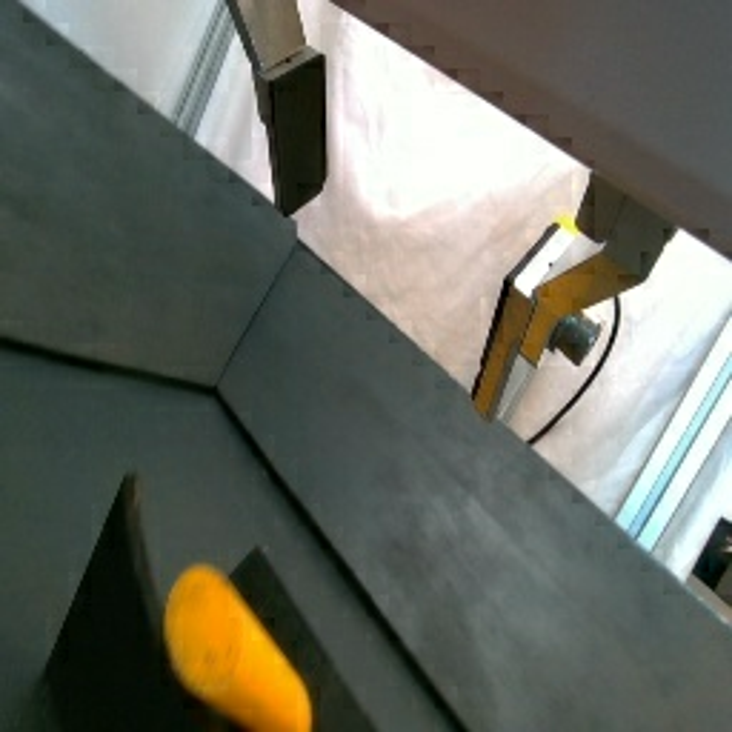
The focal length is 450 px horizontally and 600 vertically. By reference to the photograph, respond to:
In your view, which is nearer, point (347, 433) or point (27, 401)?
point (27, 401)

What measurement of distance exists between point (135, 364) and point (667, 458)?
50.7cm

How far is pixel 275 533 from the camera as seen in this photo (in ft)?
1.186

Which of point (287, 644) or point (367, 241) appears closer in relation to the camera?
point (287, 644)

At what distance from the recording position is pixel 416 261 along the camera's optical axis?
2.016 ft

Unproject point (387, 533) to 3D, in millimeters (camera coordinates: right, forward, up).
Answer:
(26, 386, -106)

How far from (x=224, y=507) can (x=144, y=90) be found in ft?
2.662

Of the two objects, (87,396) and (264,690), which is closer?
(264,690)

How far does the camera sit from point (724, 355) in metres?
0.423

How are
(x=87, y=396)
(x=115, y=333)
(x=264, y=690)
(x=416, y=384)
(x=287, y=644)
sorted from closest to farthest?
(x=264, y=690), (x=287, y=644), (x=87, y=396), (x=115, y=333), (x=416, y=384)

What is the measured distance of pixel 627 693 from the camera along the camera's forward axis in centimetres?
32.3

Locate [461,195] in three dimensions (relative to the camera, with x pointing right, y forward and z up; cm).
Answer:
(13.8, 59.2, 17.2)

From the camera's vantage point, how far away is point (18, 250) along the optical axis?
0.326 m

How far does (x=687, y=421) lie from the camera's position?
431mm

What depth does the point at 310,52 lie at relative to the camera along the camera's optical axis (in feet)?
0.457

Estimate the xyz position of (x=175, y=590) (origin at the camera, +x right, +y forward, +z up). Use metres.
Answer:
(-0.061, 0.150, -0.056)

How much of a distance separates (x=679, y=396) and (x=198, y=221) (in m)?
0.525

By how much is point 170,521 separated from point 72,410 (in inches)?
3.82

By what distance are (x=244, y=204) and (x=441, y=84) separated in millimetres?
307

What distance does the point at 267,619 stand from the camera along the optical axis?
0.792 feet

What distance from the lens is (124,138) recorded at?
0.411 m

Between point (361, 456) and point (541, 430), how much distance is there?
0.780 ft

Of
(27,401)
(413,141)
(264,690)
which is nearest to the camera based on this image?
(264,690)
